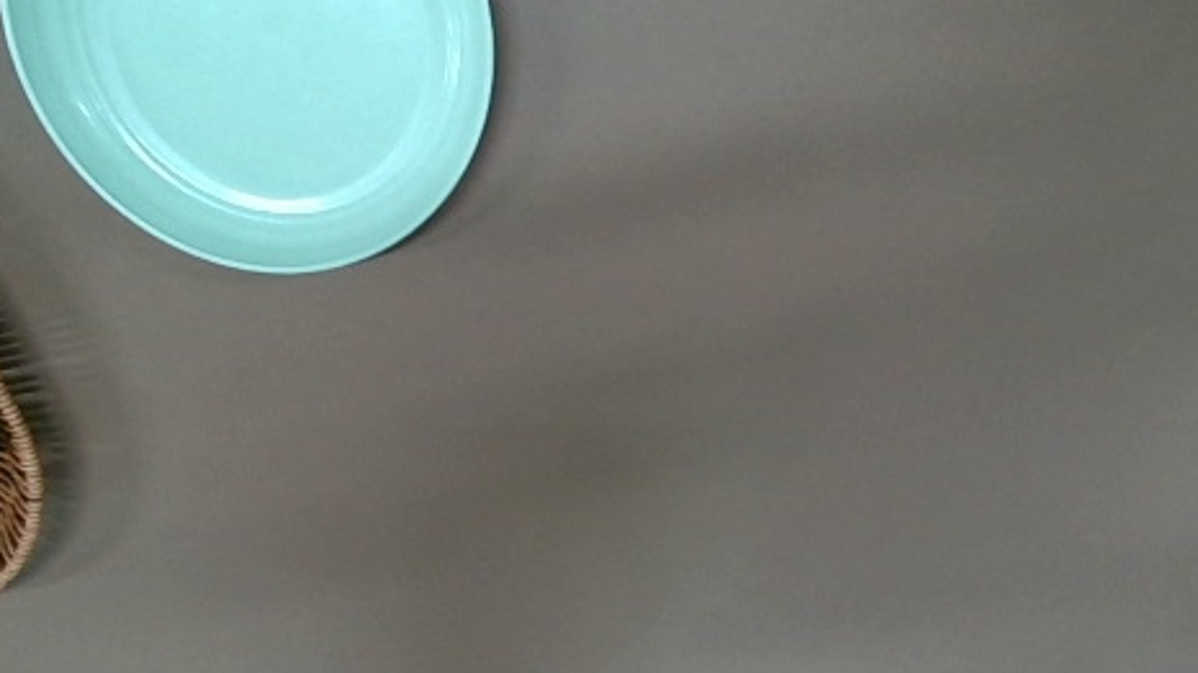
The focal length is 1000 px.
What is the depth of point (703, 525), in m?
0.552
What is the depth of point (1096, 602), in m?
0.586
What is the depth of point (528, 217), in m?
0.470
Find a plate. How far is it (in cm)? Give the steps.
Position in the image: (248, 16)
Edges: (11, 48), (492, 48)
Size in pixels = 492 − 11 = 481 px
Real size ≈ 19.8 cm
Distance = focal length × real size / size in pixels = 1000 × 19.8 / 481 = 41.2 cm
